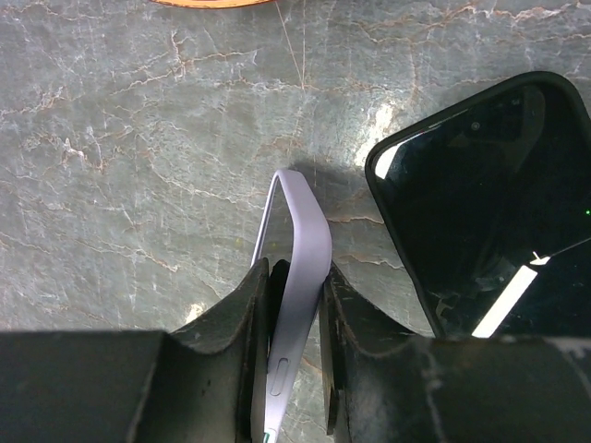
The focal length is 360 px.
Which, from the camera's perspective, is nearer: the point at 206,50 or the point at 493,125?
the point at 493,125

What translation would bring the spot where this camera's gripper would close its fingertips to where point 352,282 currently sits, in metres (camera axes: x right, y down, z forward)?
(0.027, 0.011, 0.028)

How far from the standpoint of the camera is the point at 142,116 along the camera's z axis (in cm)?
20.3

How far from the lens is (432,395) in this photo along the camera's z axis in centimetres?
3.1

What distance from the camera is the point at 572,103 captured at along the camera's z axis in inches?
4.53

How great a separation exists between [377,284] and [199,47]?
5.68 inches

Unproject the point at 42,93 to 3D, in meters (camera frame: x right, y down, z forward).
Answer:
(-0.168, -0.084, 0.232)

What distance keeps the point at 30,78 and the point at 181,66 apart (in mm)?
126

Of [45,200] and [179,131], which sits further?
[45,200]

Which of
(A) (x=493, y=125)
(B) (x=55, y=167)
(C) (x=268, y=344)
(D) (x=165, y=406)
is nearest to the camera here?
(D) (x=165, y=406)

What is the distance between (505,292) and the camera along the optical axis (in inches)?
5.49

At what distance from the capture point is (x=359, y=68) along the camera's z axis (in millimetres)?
149

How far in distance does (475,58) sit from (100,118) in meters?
0.204

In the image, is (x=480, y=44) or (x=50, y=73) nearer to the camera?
(x=480, y=44)

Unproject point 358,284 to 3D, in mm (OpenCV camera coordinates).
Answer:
(28, 30, 176)

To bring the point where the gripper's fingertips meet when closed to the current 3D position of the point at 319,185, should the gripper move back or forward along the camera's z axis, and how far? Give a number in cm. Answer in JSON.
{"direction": "forward", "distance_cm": 2.1}

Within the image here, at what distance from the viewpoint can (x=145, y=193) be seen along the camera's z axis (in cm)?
21.8

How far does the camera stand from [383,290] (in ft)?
0.562

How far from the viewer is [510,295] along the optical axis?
0.139m

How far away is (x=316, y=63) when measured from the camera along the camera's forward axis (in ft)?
0.510

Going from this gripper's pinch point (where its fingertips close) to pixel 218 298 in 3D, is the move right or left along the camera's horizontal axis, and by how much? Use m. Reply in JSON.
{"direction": "left", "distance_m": 0.048}

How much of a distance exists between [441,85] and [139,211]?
18.2 centimetres

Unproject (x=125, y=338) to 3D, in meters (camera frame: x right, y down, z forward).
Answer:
(-0.017, 0.011, 0.034)

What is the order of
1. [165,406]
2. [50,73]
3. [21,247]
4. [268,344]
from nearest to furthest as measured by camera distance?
[165,406] → [268,344] → [50,73] → [21,247]

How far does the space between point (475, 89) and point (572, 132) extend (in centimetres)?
3.6

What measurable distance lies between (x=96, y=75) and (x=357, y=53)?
6.14 inches

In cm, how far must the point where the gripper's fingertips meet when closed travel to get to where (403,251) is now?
4.5
